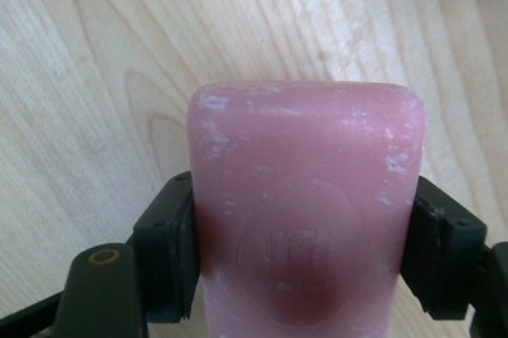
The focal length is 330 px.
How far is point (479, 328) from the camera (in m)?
0.067
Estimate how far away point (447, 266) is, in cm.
7.0
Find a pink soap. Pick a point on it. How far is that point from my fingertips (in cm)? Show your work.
Where the fingertips would meet: pixel (302, 202), depth ~ 11.2 cm
Pink soap: pixel (305, 149), depth ~ 6.7 cm
Forward = object depth - fingertip depth = 6.7 - 11.2 = -4.5 cm
Right of the fingertips ~ -0.3 cm
Down from the fingertips ~ -1.3 cm
Total distance = sqrt(forward**2 + right**2 + down**2) = sqrt((-4.5)**2 + (-0.3)**2 + (-1.3)**2) = 4.7 cm
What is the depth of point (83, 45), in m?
0.101
